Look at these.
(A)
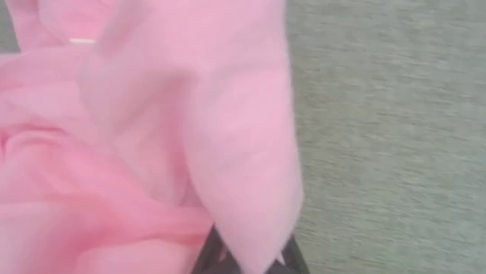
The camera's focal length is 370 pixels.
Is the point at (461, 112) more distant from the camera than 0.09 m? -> Yes
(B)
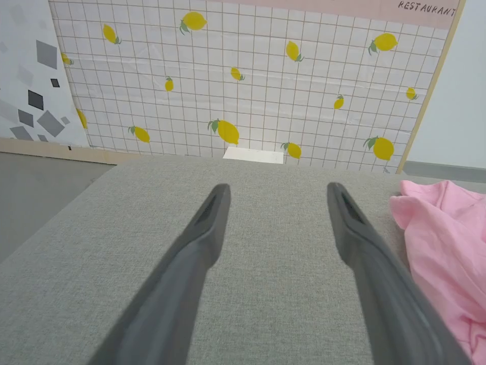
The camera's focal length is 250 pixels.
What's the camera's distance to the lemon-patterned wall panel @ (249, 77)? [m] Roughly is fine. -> Approximately 0.78 m
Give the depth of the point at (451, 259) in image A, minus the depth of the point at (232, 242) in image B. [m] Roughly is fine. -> -0.14 m
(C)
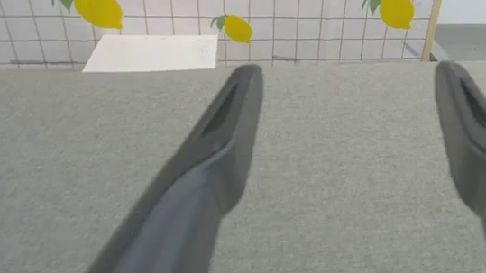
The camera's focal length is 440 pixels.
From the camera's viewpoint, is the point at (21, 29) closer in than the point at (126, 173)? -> No
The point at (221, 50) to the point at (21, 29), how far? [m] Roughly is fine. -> Approximately 0.35 m
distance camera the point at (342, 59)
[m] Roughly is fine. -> Approximately 0.88 m
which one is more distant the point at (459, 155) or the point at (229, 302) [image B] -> The point at (459, 155)
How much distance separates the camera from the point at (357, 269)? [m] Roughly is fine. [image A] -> Approximately 0.14 m
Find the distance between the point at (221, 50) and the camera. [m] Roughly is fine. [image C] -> Approximately 0.87 m
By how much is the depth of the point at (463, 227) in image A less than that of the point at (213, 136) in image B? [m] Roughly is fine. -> 0.78 m
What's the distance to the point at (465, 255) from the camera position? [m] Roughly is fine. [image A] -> Approximately 0.13 m
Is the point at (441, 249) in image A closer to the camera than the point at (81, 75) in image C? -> Yes
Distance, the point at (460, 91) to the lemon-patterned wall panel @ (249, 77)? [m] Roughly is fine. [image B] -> Approximately 0.79 m
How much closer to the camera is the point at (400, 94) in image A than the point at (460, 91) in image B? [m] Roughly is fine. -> 0.70 m
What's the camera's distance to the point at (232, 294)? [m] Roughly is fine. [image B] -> Approximately 0.22 m
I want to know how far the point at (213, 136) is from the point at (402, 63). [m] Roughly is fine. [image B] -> Approximately 0.65 m
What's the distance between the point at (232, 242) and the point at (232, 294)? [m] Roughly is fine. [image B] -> Approximately 0.06 m
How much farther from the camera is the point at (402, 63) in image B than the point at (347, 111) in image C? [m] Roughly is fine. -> 0.35 m
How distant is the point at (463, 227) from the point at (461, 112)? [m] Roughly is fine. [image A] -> Approximately 0.04 m
